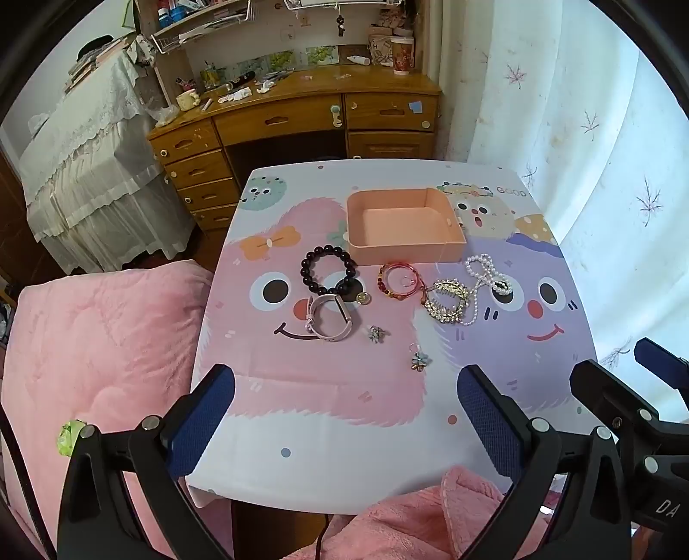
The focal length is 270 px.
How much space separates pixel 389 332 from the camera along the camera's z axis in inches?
13.96

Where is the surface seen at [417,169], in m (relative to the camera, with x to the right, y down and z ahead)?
(0.166, -0.272, 0.530)

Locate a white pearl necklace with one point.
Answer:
(485, 269)

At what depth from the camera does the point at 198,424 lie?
7.3 centimetres

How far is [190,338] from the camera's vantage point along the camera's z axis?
0.56 metres

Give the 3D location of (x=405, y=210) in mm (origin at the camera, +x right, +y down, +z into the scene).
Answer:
(114, -150, 463)

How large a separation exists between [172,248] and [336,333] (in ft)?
4.19

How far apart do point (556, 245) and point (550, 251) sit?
0.03 meters

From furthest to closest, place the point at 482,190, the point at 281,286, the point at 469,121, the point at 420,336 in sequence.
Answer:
1. the point at 469,121
2. the point at 482,190
3. the point at 281,286
4. the point at 420,336

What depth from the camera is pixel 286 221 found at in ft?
1.55

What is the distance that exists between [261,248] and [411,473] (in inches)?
16.41

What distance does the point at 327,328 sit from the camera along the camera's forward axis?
1.197ft

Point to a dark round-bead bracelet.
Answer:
[315, 269]

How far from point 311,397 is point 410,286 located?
212 millimetres

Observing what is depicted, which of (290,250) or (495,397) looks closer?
(495,397)

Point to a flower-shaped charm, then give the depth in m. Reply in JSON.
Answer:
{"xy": [418, 361], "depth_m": 0.326}

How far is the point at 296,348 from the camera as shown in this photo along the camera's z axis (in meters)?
0.35

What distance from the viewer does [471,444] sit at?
0.27 metres

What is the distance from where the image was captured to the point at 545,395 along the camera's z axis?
281mm

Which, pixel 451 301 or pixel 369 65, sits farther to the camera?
pixel 369 65

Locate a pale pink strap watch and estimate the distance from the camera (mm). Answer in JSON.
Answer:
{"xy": [330, 321], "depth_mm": 369}
